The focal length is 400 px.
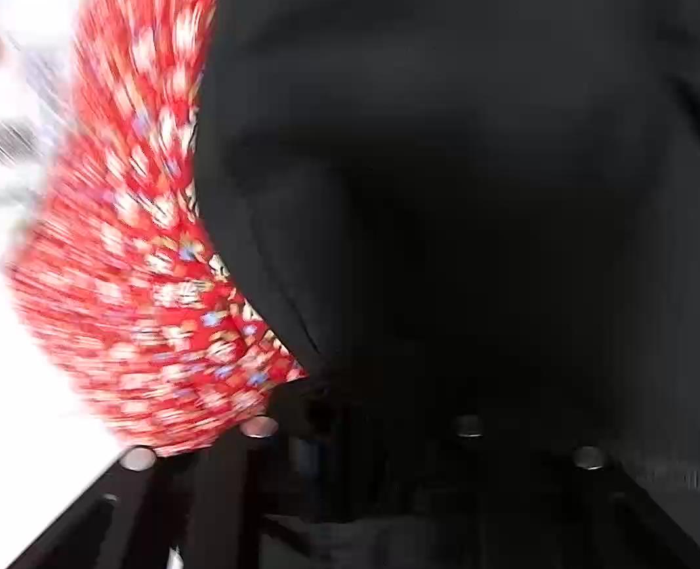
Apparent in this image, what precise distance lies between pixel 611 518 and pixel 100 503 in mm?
96

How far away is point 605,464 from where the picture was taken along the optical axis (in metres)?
0.068

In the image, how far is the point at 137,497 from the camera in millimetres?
62

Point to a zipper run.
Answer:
[691,477]

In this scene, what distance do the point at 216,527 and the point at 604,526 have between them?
0.223 feet

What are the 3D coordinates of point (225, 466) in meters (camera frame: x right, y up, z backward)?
(-0.025, -0.037, -0.073)

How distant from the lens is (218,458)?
0.075 m

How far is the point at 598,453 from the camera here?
7.2cm

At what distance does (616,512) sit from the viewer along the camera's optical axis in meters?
0.056

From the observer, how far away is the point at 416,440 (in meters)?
0.087

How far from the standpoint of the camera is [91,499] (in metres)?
0.060

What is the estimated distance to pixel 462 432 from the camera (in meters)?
0.088

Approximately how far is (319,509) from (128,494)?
0.127ft

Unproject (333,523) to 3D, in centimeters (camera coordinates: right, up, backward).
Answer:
(-0.4, -5.1, -7.5)
